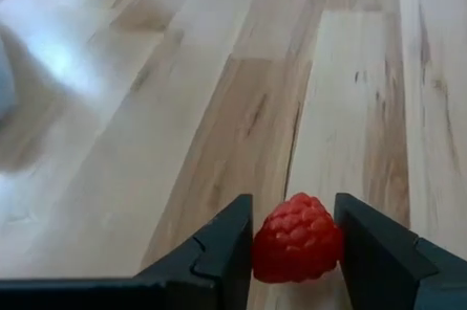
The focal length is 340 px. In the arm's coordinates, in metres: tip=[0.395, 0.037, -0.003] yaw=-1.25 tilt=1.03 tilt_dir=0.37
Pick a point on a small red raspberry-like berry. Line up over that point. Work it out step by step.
Small red raspberry-like berry: pixel (297, 238)
Going straight down, the gripper lands at: (300, 212)
Offset right in the image ~ -0.002 m
Offset up in the image ~ -0.015 m
Image right, in the arm's axes = (cos(yaw), sin(yaw)) = (cos(-1.25), sin(-1.25)) = (0.315, -0.949)
Image up, in the arm's axes = (-sin(yaw), cos(yaw)) = (0.949, 0.315)
Move = offset right * image right + offset up * image up = -0.002 * (0.315, -0.949) + (-0.015) * (0.949, 0.315) = (-0.015, -0.003) m
Target = tip + move = (0.395, 0.037) + (-0.015, -0.003) = (0.380, 0.034) m
Distance to move = sqrt((-0.015)**2 + (-0.003)**2) = 0.015 m
Lined up to begin with (within 0.02 m)? 0.015 < 0.02, so yes
